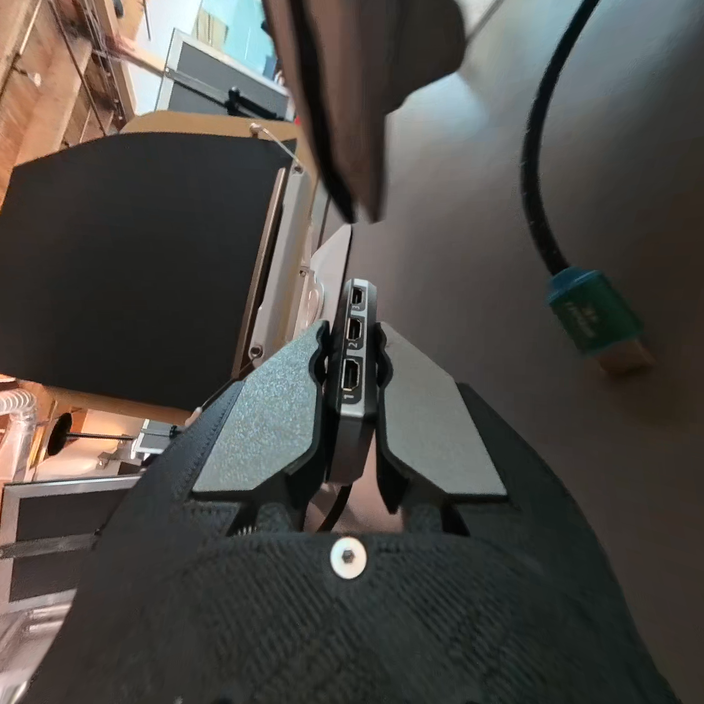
Question: camera-to-point 496,25 minus camera-to-grey table at 495,228? No need to be exact.
Answer: 0.04 metres.

Question: Estimate how far the black board at 125,266 lies from the grey table at 495,228 in the physical scene. No need to be exact.
Answer: 0.34 metres.

Question: farther from camera: the black board at 125,266 than the green plug at 598,323? Answer yes or no.
Answer: Yes.

Question: Quick one: depth of point 657,395? No need to be exact.
Answer: 0.10 metres.

